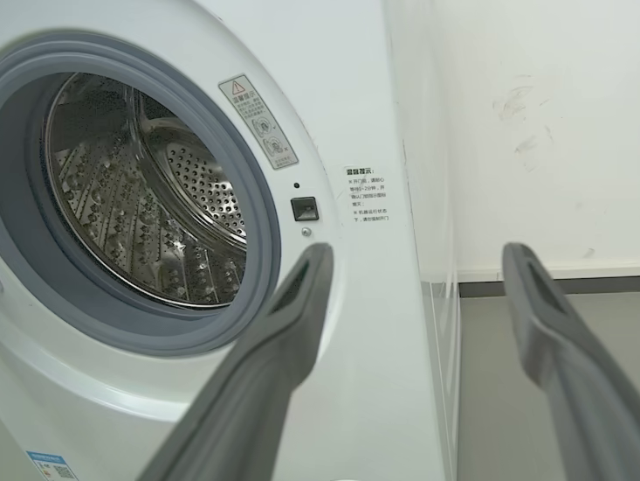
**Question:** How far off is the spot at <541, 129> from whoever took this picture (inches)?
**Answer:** 32.7 in

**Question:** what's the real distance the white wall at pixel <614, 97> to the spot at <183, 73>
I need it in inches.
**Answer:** 31.5 in

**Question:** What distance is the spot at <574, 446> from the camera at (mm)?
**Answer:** 66 mm

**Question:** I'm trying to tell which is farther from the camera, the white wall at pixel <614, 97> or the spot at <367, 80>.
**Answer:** the white wall at pixel <614, 97>

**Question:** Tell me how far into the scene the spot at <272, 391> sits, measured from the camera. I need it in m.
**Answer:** 0.078 m

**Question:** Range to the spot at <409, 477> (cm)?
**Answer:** 49.9 cm

